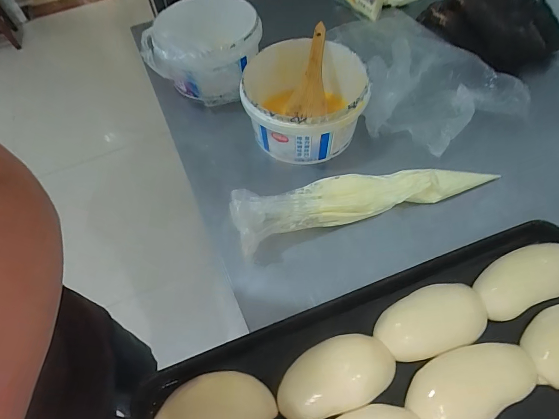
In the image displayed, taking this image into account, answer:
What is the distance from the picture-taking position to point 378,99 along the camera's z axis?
0.620 metres

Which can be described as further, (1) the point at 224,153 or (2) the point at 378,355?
(1) the point at 224,153

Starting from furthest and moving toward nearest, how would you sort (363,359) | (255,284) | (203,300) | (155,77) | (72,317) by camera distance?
(203,300) > (155,77) > (72,317) > (255,284) > (363,359)

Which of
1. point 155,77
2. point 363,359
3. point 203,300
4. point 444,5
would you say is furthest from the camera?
point 203,300

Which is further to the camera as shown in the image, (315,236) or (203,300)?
(203,300)

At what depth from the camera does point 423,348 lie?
0.410 meters

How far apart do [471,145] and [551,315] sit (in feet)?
0.900

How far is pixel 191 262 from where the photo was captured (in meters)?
1.375

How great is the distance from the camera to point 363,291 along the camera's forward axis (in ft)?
1.474

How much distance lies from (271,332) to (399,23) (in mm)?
721

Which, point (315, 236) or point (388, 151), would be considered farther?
point (388, 151)

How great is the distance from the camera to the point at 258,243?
0.488 meters

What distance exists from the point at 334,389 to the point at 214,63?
0.533m

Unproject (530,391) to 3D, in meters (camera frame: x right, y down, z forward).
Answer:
(0.279, 0.202, 0.385)

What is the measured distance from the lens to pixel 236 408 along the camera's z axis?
38.6cm

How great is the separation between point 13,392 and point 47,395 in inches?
17.69

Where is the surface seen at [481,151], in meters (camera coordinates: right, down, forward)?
(0.329, -0.095, 0.566)

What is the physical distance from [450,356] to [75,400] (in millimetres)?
547

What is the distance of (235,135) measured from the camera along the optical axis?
661 mm

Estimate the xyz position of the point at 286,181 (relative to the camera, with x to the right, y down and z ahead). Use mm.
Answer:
(12, -49, 597)

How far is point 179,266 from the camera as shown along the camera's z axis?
1.391 metres

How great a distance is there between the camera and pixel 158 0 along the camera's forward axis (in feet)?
3.391

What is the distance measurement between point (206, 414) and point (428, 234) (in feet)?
1.276
